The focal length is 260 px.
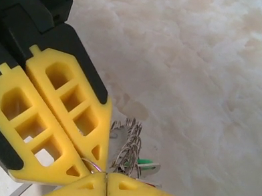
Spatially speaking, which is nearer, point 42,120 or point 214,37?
point 42,120

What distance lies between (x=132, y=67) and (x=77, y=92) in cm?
21.3

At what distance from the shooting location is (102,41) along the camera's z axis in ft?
1.135

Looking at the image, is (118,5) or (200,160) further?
(118,5)

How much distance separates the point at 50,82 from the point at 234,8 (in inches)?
13.78

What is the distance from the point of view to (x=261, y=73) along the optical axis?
1.080ft

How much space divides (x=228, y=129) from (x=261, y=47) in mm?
132

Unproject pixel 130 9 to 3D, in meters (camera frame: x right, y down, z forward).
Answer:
(-0.001, -0.130, 0.380)

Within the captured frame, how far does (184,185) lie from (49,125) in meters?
0.188

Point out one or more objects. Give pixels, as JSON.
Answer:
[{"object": "green tag", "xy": [145, 161]}]

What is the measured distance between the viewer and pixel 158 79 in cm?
31.8

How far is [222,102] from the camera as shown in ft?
1.004

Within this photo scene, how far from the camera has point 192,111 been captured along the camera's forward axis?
0.979ft

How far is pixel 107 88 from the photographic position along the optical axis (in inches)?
12.15

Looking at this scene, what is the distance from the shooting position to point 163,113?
296 millimetres

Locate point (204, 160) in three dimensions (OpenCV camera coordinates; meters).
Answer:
(0.073, 0.062, 0.272)

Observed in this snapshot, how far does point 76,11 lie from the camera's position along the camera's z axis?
0.373 m

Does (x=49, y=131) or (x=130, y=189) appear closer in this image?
(x=130, y=189)
